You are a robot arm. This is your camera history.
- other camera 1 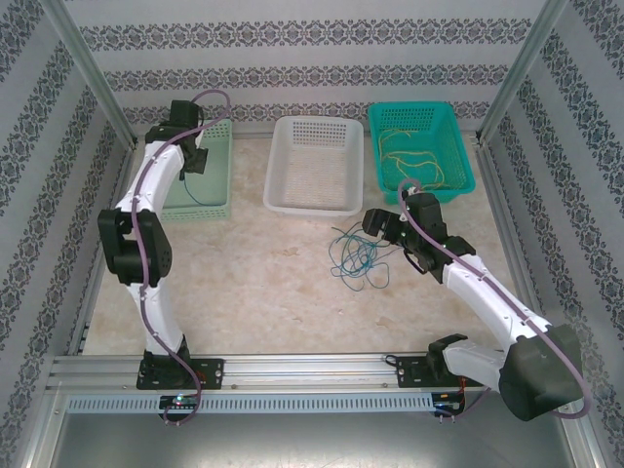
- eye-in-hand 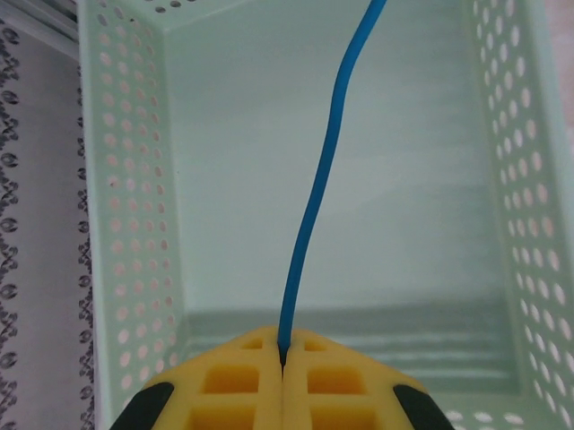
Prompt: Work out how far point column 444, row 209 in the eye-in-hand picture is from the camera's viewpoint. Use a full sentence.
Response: Relative to the camera, point column 444, row 209 in the eye-in-hand picture sits at a depth of 22.6 cm.

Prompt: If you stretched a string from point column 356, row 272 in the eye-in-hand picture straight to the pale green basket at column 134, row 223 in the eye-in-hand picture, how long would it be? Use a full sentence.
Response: The real-world distance between point column 356, row 272 in the eye-in-hand picture and the pale green basket at column 134, row 223 in the eye-in-hand picture is approximately 16.1 cm.

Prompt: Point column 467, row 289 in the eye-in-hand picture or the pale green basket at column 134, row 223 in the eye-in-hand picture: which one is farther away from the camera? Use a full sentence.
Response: Of point column 467, row 289 in the eye-in-hand picture and the pale green basket at column 134, row 223 in the eye-in-hand picture, the one farther from the camera is the pale green basket at column 134, row 223 in the eye-in-hand picture.

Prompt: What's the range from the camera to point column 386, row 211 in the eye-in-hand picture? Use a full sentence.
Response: The scene depth at point column 386, row 211 in the eye-in-hand picture is 23.9 cm.

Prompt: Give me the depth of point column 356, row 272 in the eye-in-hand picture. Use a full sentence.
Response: As far as I can tell, point column 356, row 272 in the eye-in-hand picture is 24.4 cm from the camera.

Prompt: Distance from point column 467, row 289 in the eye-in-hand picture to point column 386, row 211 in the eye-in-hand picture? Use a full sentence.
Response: A string stretched from point column 386, row 211 in the eye-in-hand picture to point column 467, row 289 in the eye-in-hand picture would measure 7.0 cm.

